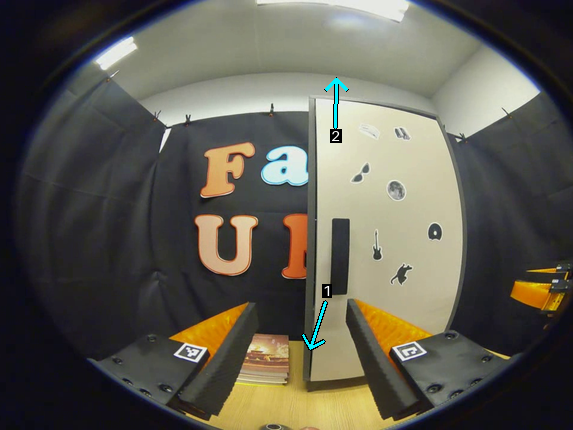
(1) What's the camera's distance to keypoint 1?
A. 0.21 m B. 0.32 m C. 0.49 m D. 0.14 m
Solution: B
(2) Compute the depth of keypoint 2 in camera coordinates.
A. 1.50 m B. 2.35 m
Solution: A
